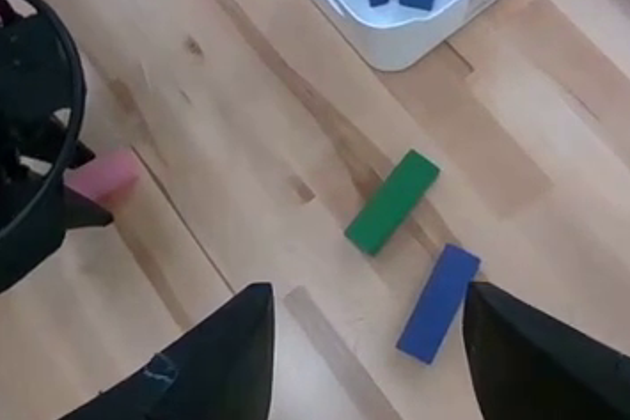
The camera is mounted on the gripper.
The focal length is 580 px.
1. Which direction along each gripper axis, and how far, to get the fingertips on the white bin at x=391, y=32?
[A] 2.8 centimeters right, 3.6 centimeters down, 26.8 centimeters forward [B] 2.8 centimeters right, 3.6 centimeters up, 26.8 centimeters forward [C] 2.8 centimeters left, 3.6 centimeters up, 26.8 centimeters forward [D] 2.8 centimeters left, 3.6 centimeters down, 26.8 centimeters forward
[B] 2.8 centimeters right, 3.6 centimeters up, 26.8 centimeters forward
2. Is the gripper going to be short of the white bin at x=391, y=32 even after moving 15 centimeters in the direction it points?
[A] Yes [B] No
[A] Yes
